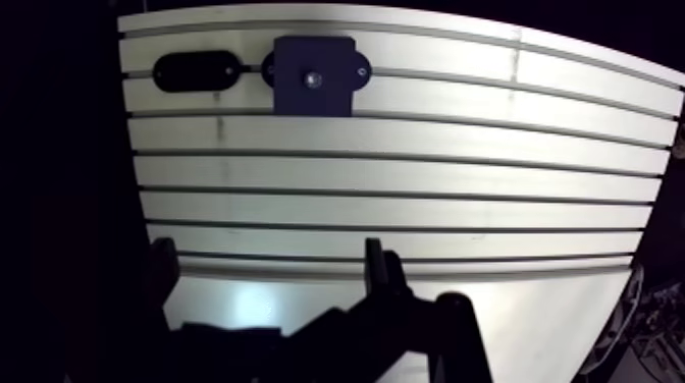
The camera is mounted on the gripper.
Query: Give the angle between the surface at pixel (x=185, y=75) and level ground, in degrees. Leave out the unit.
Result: 7
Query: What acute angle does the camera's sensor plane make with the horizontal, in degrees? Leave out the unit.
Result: 25
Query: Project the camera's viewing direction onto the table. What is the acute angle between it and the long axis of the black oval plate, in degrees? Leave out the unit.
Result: 81
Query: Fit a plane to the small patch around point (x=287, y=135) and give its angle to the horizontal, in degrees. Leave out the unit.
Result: 0
